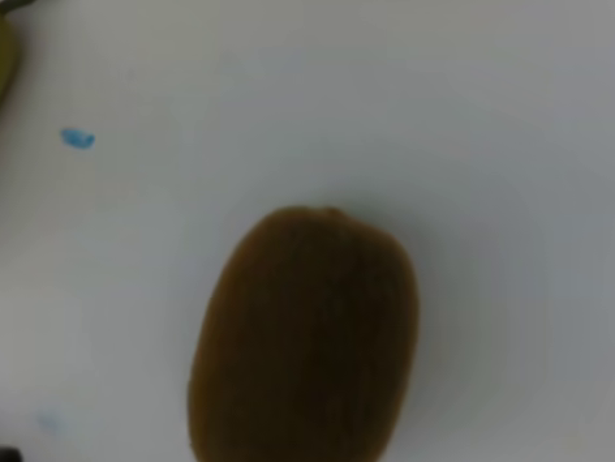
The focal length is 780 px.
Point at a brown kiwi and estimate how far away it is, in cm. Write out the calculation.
Pixel: (305, 351)
Endpoints: (201, 335), (405, 386)
Apparent size = √((405 - 201)² + (386 - 335)²) = 210 px
True size ≈ 5.5 cm
Distance from the camera = focal length × true size / apparent size = 780 × 5.5 / 210 = 20.4 cm
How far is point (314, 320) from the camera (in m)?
0.191
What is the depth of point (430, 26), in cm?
23.6
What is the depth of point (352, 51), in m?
0.236
